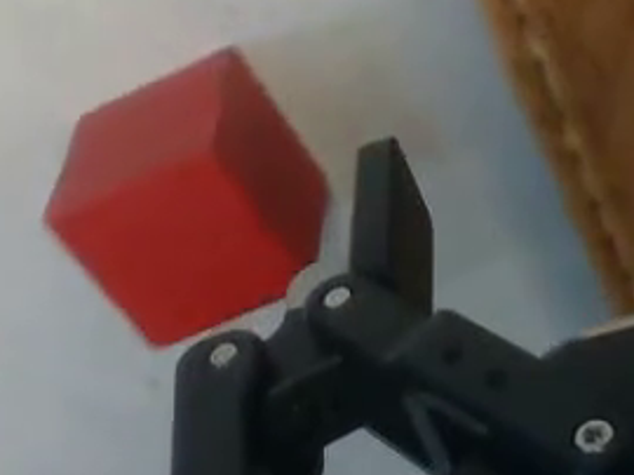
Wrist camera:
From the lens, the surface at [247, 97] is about 37.4 centimetres away.
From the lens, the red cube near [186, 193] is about 34.8 centimetres away.
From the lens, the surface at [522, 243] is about 41.2 centimetres away.
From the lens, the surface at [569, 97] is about 30.6 centimetres away.
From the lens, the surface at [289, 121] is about 39.3 centimetres away.
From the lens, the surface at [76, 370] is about 45.3 centimetres away.
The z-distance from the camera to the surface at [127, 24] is 37.8 centimetres.
